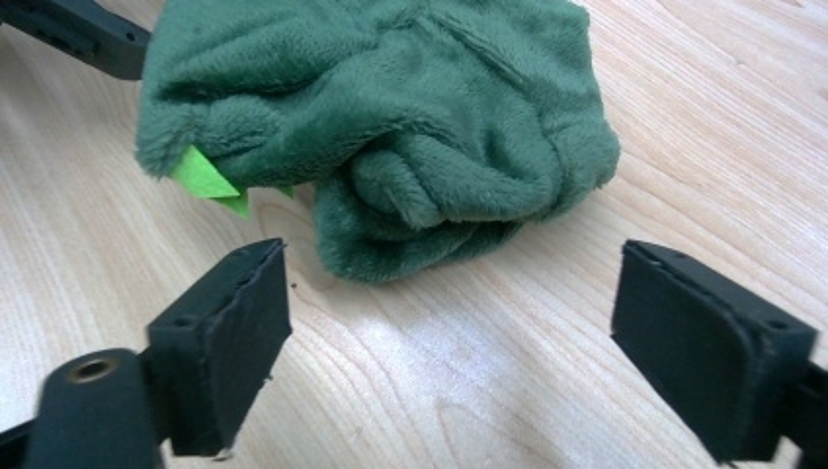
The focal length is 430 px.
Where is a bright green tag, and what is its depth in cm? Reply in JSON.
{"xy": [207, 178], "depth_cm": 11.3}
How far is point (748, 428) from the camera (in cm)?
6.5
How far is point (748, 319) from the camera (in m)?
0.064
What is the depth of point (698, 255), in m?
0.155
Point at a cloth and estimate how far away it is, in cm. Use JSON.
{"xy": [391, 126], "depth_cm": 10.5}
